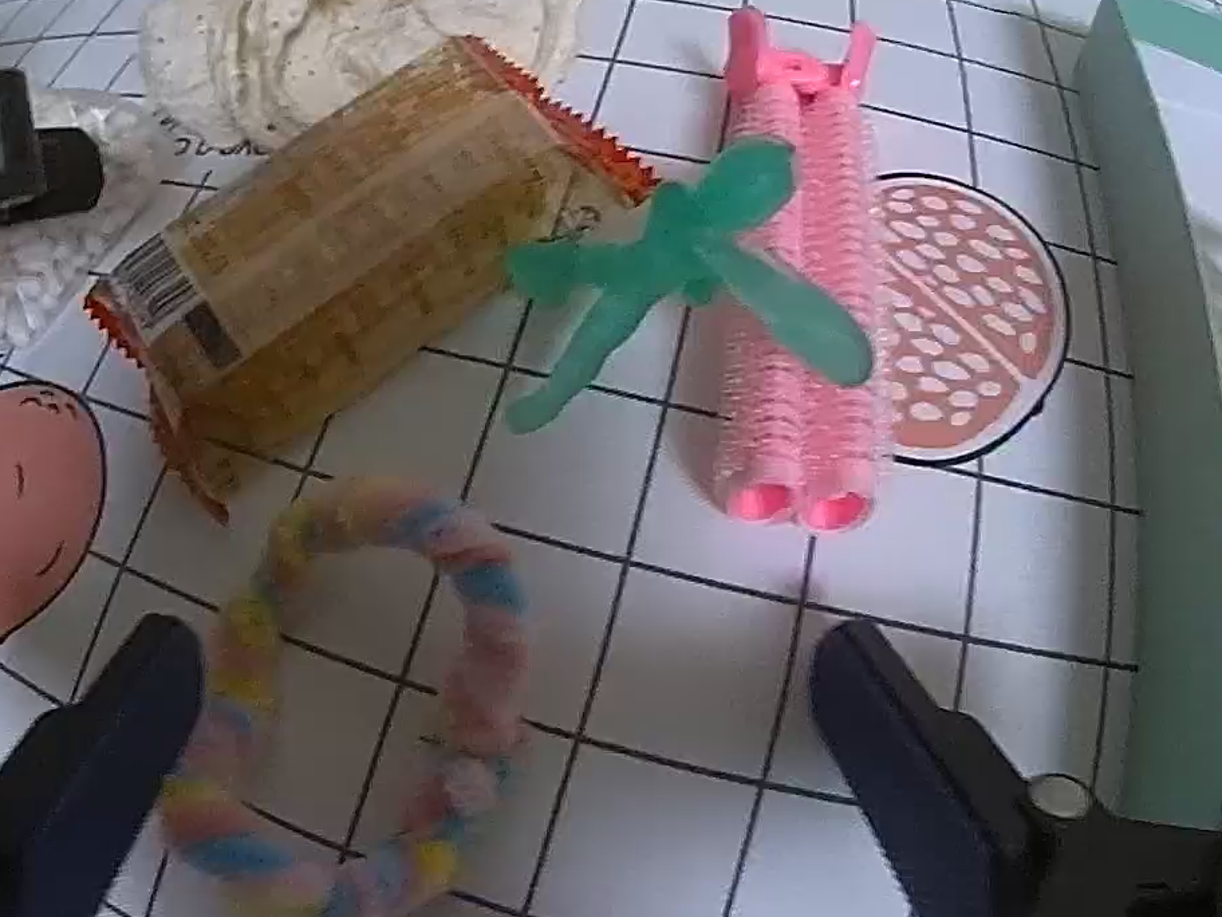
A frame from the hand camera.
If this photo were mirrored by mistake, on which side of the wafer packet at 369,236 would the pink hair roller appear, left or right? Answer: Left
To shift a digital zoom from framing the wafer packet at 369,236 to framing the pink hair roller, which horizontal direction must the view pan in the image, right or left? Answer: Right
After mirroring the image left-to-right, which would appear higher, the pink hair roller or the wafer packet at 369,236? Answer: The wafer packet
